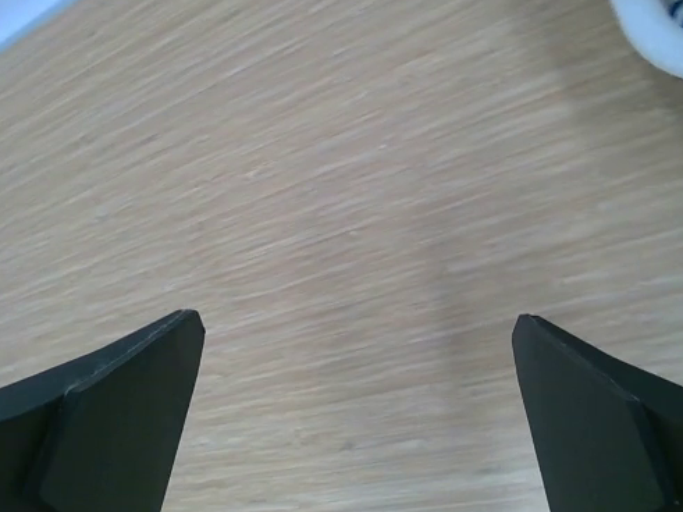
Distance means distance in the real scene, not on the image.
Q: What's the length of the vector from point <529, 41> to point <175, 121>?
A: ~0.274 m
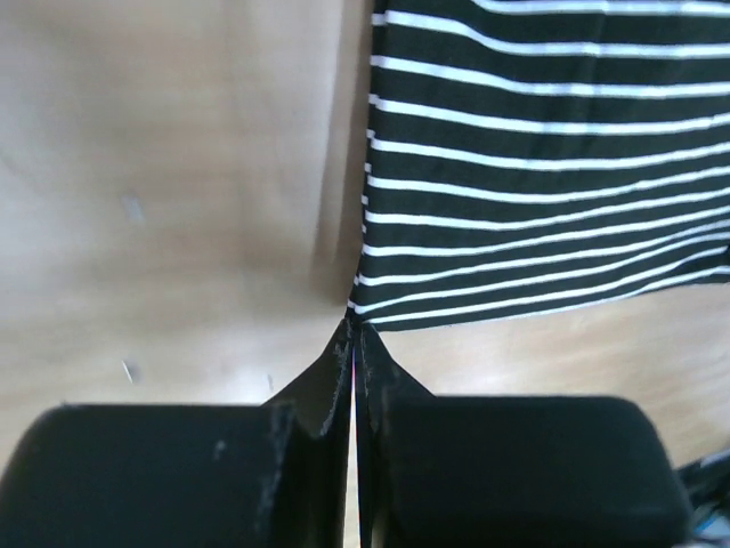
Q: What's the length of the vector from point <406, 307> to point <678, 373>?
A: ~0.224 m
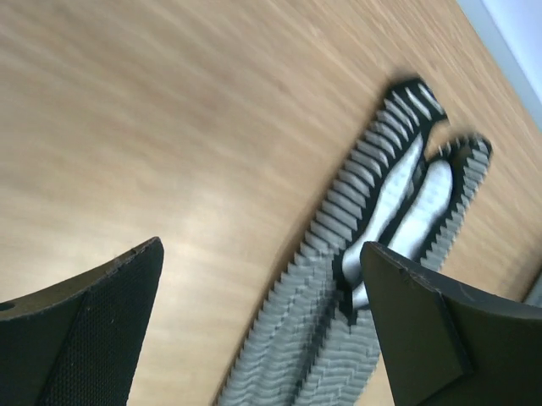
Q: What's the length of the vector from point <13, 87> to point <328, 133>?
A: ~0.196 m
